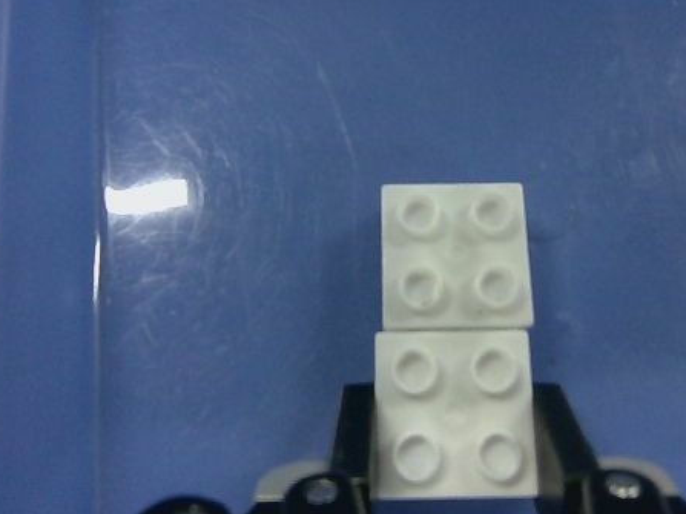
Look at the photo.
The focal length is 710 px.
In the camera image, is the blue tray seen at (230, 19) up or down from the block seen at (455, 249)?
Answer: Up.
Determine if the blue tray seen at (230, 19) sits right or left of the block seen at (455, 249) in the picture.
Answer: Left.
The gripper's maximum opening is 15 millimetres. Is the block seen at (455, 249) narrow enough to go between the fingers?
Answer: No.
